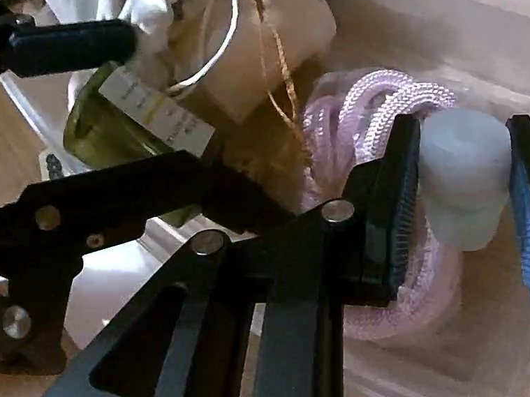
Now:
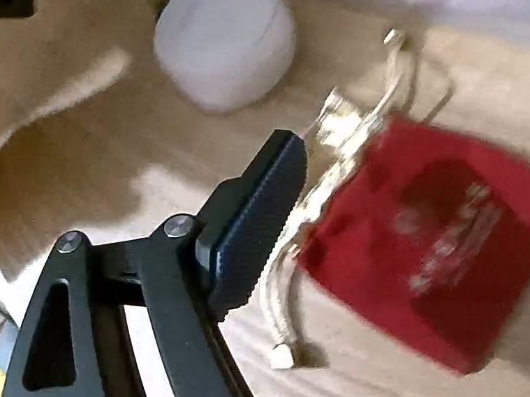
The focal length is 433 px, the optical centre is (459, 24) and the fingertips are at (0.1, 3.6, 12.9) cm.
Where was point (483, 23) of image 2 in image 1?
[381, 377]
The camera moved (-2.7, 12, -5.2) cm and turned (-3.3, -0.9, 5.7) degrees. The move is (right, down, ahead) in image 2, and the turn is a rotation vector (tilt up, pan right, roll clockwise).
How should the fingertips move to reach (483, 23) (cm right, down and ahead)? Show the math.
Same point in image 1: (381, 377)
Lens distortion: too large to triangulate
Estimated depth: about 18.7 cm
Right of the camera = (x - centre x) * depth / focal length = (483 - 459) * 18.7 / 433 = 1.0 cm
Down from the camera = (y - centre y) * depth / focal length = (23 - 24) * 18.7 / 433 = 0.0 cm
Offset = (right, down, depth) - fingertips = (1.0, 0.0, 18.7) - (0.1, 3.6, 12.9) = (0.9, -3.6, 5.8) cm
Between the fingers? no
